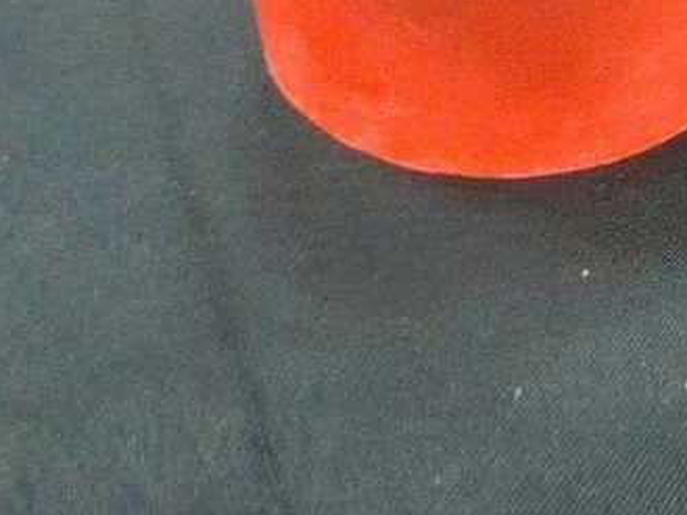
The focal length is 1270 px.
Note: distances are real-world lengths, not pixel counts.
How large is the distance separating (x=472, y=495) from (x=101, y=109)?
0.350 feet

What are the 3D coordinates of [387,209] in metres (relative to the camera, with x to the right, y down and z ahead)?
(0.007, -0.008, 0.208)

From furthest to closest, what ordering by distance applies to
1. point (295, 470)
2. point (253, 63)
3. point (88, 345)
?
1. point (253, 63)
2. point (88, 345)
3. point (295, 470)

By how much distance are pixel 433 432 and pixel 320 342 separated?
24 millimetres

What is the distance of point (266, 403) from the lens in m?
0.184

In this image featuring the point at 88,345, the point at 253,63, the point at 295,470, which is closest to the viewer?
the point at 295,470

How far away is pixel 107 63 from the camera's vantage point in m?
0.244

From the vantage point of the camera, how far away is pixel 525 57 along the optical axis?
7.60 inches

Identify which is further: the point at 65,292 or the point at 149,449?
the point at 65,292

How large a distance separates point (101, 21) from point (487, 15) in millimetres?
95

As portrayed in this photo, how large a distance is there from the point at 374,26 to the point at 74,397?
71 mm

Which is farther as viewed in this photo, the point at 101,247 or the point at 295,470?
the point at 101,247

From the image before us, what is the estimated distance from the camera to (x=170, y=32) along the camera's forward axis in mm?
249

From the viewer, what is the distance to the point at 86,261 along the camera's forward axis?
0.683 feet

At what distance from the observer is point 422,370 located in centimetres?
18.4

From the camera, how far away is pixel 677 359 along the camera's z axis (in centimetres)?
17.9

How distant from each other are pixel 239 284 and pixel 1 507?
0.156 ft

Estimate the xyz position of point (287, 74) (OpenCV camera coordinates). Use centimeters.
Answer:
(-1.0, -3.2, 22.5)

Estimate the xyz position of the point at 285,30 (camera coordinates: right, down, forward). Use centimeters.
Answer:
(-1.0, -3.8, 21.6)

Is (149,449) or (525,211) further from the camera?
(525,211)

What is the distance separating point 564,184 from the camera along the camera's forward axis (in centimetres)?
20.8

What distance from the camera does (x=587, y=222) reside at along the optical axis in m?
0.201

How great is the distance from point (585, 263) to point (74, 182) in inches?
3.47
